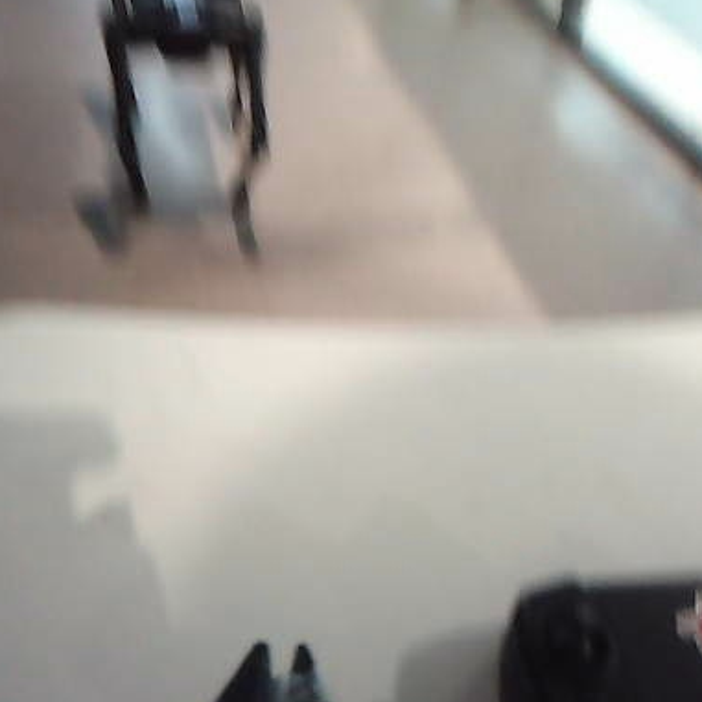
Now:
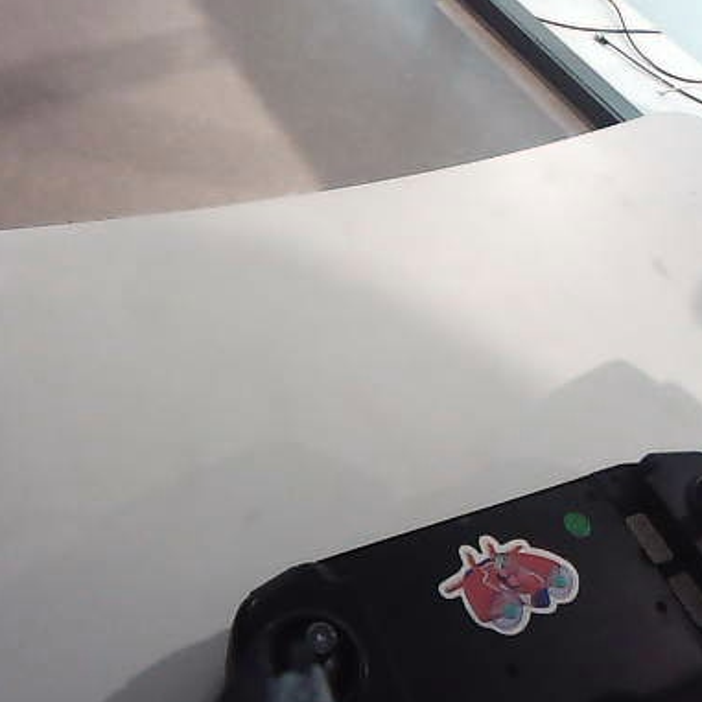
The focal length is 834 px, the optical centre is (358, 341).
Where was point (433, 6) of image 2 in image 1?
[687, 192]
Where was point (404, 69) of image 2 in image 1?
[654, 247]
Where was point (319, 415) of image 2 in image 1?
[580, 494]
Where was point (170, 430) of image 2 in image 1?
[466, 485]
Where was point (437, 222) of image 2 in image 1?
[688, 362]
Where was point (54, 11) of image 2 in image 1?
[345, 185]
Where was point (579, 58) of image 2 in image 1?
out of view
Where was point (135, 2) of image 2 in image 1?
[412, 180]
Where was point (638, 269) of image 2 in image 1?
out of view
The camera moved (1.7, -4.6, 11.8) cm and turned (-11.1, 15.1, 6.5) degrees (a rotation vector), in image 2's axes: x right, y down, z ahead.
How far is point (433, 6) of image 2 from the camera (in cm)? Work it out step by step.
Same point in image 1: (687, 192)
Lens distortion: small
Without the rotation = (687, 192) rotated by (11.1, -15.1, -6.5) degrees = (436, 7)
Parallax in x = 436 - 433 = 3 px, too small to triangulate
Depth ~ 220.1 cm
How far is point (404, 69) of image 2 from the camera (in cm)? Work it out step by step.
Same point in image 1: (654, 247)
Lens distortion: small
Without the rotation = (654, 247) rotated by (11.1, -15.1, -6.5) degrees = (409, 66)
Parallax in x = 409 - 404 = 5 px, too small to triangulate
Depth ~ 196.2 cm
